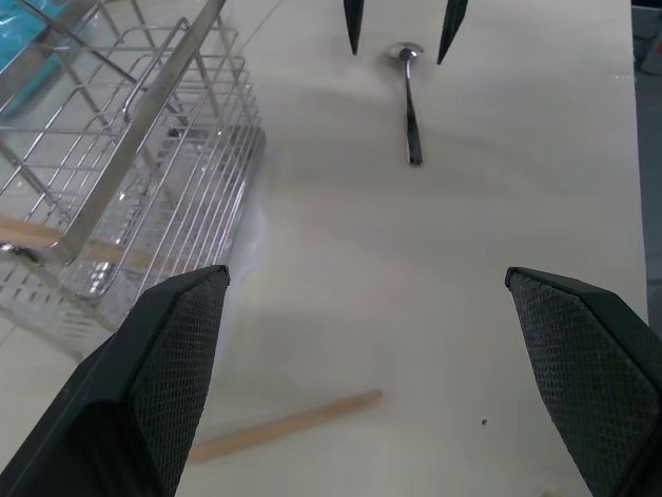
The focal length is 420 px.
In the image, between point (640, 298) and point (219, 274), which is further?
point (640, 298)

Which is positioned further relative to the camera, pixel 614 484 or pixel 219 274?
pixel 219 274

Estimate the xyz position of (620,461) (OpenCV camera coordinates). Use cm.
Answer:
(4.4, 3.3, 6.3)

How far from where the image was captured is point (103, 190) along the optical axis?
6.16 inches

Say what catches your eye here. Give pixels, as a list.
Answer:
- basket (152, 153)

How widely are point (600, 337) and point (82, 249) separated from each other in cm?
15.7

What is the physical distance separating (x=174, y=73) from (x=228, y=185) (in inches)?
4.52

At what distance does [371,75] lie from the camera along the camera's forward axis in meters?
0.401

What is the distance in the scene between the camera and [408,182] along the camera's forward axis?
0.323 metres

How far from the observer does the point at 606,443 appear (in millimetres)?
66

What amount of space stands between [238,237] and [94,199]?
15.6cm

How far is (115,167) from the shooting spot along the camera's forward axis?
162 mm

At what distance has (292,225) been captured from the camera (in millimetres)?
312

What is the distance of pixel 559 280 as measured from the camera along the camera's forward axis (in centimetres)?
8.6

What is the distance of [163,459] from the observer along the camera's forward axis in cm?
6.5

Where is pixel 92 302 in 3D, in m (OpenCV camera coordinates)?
(-0.103, 0.023, 0.178)

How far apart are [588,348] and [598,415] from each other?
11 millimetres
